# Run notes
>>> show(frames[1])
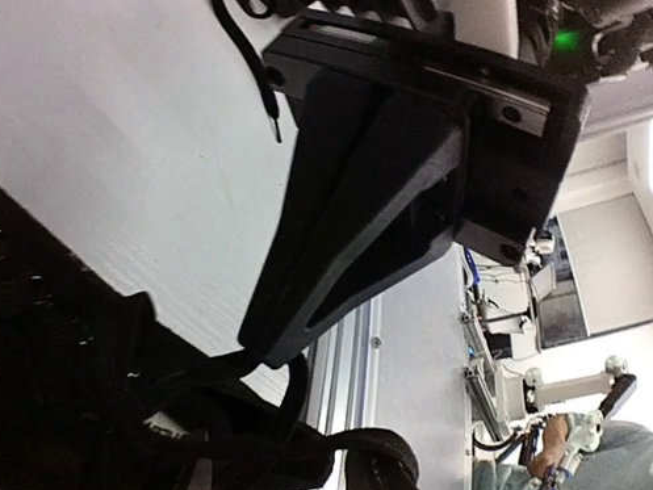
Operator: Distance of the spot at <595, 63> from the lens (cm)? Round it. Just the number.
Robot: 20
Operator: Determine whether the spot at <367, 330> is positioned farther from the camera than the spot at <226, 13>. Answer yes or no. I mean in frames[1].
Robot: Yes.
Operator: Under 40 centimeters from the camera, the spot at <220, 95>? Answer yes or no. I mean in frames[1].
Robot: Yes.
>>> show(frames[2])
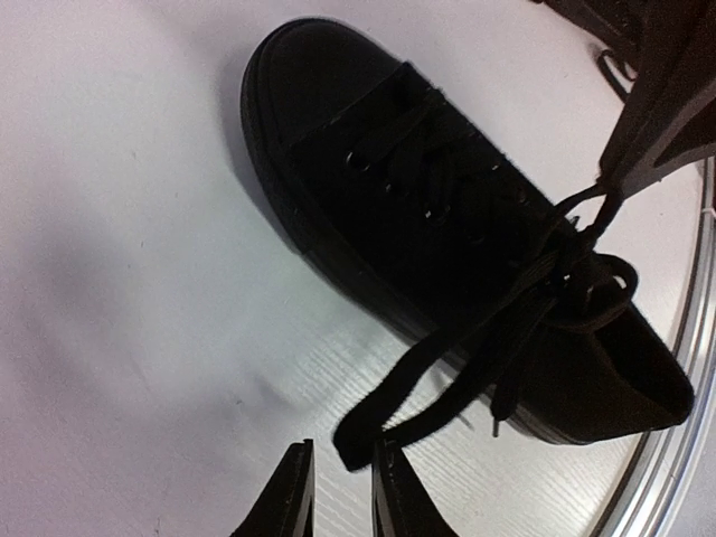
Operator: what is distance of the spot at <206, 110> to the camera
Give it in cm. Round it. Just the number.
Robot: 16
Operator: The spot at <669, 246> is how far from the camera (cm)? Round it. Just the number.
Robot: 25
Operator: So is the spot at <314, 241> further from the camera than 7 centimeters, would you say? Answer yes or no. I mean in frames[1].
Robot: Yes.
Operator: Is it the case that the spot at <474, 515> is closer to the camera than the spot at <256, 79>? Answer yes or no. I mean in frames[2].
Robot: No.
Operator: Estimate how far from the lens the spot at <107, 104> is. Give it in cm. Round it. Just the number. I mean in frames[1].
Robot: 19
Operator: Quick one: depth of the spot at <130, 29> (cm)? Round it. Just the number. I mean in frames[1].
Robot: 22
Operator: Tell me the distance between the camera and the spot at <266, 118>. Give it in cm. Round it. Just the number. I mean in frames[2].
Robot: 13
